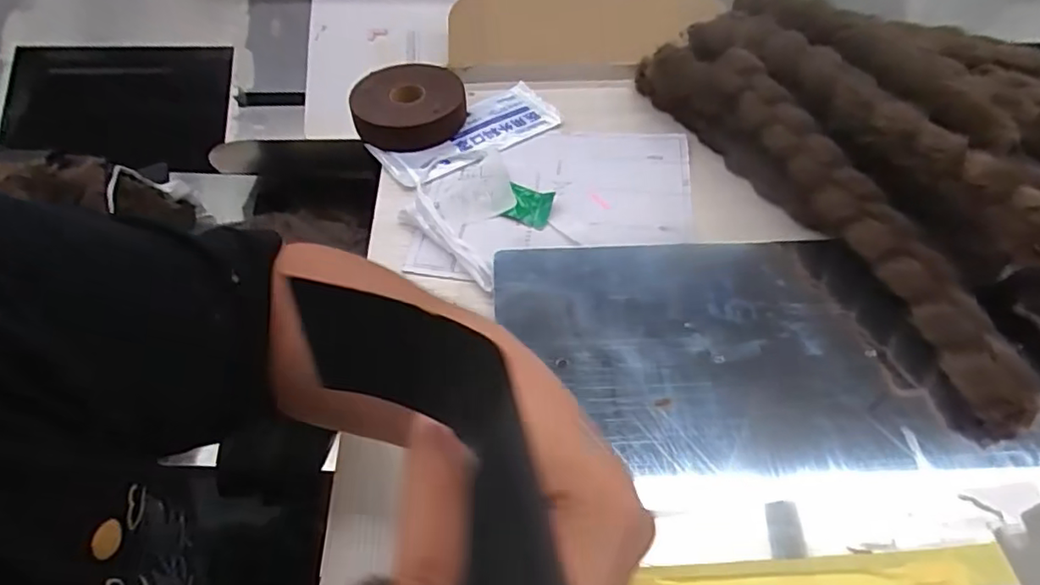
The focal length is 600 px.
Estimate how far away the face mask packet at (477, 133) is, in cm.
67.9
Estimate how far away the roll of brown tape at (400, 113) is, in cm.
69.0
